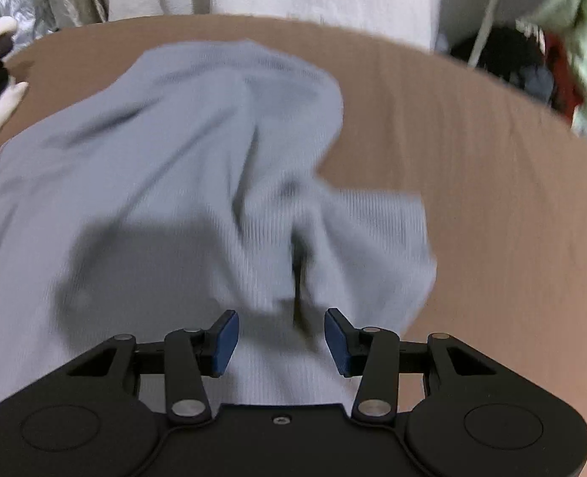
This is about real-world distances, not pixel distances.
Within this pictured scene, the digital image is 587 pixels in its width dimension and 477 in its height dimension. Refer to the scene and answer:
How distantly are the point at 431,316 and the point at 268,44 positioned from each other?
367 mm

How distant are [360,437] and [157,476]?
3.7 cm

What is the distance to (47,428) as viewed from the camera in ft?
0.124

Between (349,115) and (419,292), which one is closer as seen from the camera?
(419,292)

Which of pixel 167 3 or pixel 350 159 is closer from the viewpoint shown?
pixel 350 159

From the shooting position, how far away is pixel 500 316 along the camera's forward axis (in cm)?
19.5

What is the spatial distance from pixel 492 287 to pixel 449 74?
296mm

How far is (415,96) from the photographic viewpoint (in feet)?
1.007

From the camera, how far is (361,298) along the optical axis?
0.191 meters

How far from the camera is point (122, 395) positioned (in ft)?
0.179

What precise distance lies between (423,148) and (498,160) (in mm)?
92

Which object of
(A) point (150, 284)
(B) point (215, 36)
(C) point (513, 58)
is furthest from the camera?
(C) point (513, 58)

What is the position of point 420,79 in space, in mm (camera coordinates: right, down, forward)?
(158, -195, 327)

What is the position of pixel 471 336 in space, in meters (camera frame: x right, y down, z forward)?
(0.127, 0.068, 0.189)

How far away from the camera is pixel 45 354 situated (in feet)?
0.484

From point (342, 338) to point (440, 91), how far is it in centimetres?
34.0

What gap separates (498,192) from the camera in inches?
9.76

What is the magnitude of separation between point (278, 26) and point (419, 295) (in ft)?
1.352

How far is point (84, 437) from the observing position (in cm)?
3.9

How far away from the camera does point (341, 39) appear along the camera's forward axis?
0.369 m

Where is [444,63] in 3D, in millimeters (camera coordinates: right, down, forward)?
(218, -248, 358)

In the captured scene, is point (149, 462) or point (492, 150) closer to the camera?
point (149, 462)

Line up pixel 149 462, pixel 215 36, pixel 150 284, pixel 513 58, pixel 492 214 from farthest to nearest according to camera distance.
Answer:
pixel 513 58
pixel 215 36
pixel 492 214
pixel 150 284
pixel 149 462
